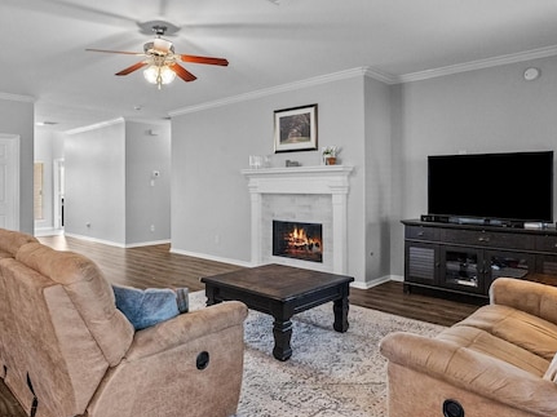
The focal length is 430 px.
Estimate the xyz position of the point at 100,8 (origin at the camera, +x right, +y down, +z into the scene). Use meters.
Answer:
(-1.41, -1.59, 3.29)

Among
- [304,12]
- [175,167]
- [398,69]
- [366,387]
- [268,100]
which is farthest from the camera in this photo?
[175,167]

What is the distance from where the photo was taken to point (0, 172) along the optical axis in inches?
253

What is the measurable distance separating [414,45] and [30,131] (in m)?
5.80

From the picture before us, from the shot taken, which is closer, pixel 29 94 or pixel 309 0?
pixel 309 0

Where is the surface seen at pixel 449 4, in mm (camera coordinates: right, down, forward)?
(1334, -1608, 3396)

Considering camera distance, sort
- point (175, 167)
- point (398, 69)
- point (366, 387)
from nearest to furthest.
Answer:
point (366, 387)
point (398, 69)
point (175, 167)

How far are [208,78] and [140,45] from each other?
1.46 metres

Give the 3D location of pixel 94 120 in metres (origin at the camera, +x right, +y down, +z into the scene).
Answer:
(-3.89, -1.87, 8.93)

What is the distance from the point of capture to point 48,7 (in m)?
3.26

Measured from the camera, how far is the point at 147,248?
8682 mm

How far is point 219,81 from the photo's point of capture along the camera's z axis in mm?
5824

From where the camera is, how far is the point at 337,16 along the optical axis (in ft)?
11.8

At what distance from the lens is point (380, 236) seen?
18.6ft

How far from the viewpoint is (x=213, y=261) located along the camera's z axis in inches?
283

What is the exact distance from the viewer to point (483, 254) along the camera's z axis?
15.1 feet

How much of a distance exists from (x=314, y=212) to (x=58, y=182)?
789 cm

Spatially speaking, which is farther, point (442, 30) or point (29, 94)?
point (29, 94)

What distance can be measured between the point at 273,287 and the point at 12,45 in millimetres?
3521

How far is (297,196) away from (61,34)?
138 inches

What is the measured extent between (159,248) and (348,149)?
15.8 feet

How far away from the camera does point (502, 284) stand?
9.38 feet
